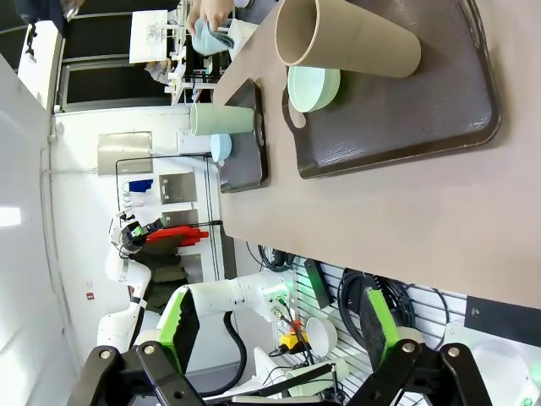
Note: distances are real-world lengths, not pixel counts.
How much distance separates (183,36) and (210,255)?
2990mm

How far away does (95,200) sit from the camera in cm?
370.0

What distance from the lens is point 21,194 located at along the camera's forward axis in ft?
8.285

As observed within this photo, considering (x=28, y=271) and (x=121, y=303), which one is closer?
(x=28, y=271)

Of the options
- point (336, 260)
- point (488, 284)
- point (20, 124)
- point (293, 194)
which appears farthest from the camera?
point (20, 124)

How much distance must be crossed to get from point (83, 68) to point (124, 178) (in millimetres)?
1754

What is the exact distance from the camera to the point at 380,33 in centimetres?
26.6

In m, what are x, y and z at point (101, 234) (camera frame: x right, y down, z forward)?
(-2.367, 0.335, 3.738)

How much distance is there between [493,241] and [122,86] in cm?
454.7

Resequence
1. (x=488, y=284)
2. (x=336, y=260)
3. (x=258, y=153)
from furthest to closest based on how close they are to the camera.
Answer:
(x=258, y=153), (x=336, y=260), (x=488, y=284)

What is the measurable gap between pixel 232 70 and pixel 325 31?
77.0cm

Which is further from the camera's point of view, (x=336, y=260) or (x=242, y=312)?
(x=242, y=312)

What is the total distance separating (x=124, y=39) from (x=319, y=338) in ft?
15.343

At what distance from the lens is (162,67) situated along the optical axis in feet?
11.465

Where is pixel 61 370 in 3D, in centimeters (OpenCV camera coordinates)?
(-271.8, 203.3, 284.3)

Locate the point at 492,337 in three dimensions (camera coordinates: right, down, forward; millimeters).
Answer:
(339, 198, 364)

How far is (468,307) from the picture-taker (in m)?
0.409

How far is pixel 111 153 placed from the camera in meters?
3.771

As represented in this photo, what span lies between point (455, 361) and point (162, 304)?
4215 mm

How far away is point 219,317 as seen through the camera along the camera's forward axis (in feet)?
14.178

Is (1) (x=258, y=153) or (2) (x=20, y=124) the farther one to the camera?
(2) (x=20, y=124)

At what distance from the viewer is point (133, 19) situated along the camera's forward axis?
2.631 metres

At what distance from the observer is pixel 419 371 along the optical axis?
0.083m
